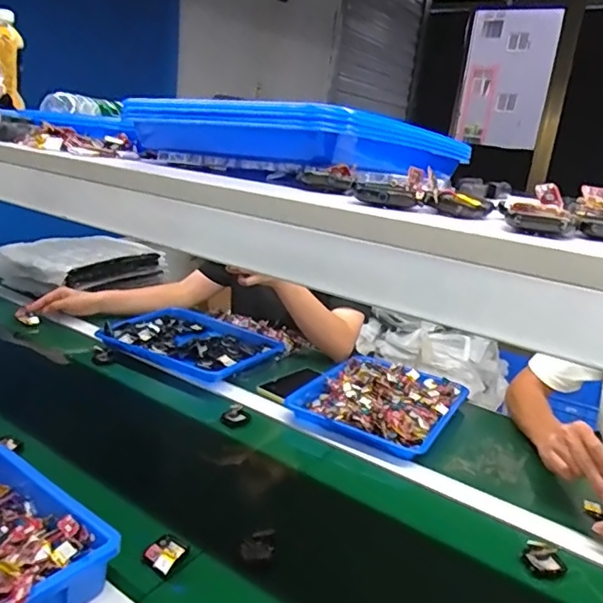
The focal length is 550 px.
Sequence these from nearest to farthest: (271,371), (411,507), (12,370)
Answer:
(411,507), (271,371), (12,370)

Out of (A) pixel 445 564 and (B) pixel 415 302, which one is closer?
(B) pixel 415 302

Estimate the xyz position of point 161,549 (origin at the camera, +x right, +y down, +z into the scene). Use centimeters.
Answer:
(-14.8, 26.3, 58.6)

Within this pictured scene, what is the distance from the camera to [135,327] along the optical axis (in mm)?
1107

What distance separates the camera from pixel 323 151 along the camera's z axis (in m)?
0.419

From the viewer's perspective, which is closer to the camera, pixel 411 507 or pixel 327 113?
pixel 327 113

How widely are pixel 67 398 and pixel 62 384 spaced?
0.047m

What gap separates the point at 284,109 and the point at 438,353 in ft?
4.274

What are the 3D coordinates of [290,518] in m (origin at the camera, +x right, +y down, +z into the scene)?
(-0.026, 0.497, 1.272)

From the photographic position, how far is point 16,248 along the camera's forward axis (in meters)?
1.336

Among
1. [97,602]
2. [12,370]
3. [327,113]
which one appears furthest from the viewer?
[12,370]

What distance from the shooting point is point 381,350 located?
1682 mm

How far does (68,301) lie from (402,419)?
0.753 m

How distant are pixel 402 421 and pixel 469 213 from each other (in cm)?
57.8

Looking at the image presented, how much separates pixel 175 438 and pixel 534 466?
974mm

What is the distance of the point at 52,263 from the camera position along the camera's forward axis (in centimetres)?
128.1

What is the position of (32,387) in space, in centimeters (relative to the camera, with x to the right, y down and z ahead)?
(-69.2, 22.1, 141.5)

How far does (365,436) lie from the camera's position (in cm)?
83.8

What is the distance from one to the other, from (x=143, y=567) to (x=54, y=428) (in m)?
1.030

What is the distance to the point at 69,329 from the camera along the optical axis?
1219mm

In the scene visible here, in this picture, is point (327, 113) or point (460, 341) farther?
point (460, 341)

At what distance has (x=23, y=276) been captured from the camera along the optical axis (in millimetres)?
1273

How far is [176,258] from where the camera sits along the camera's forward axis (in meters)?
1.420
